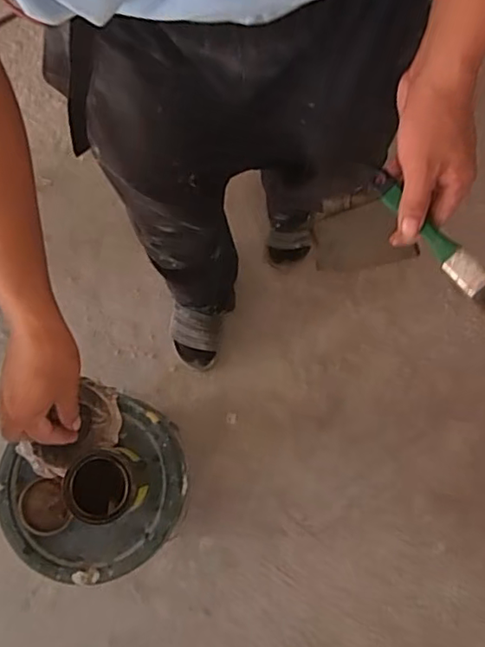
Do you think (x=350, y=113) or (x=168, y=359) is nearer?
(x=350, y=113)

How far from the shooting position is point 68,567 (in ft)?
3.032

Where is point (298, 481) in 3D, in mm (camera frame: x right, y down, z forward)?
(125, 352, 1279)

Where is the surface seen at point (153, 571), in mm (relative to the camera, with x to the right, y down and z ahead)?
(-191, 533, 1233)

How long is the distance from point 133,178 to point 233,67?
20.9 centimetres

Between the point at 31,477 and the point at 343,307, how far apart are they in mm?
758

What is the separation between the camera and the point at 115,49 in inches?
21.61

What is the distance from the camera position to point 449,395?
1.286m

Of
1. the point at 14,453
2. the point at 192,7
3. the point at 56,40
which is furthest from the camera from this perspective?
the point at 14,453

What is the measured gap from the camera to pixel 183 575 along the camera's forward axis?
48.66 inches

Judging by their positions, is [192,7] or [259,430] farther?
[259,430]

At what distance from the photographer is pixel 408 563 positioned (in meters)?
1.234

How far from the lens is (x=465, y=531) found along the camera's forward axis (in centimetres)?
123.1

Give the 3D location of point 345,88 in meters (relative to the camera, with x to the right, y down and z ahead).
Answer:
(0.106, -0.241, 0.582)

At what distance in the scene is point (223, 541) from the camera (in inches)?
49.30

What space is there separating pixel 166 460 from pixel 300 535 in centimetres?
45.2

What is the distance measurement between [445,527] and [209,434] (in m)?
0.550

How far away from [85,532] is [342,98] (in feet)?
2.515

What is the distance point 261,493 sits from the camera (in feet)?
4.189

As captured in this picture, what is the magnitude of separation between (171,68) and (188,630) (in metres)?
1.122

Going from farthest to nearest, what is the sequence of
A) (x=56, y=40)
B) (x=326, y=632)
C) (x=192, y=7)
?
(x=326, y=632) → (x=56, y=40) → (x=192, y=7)

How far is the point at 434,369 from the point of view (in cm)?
130.1

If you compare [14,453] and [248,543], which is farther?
[248,543]
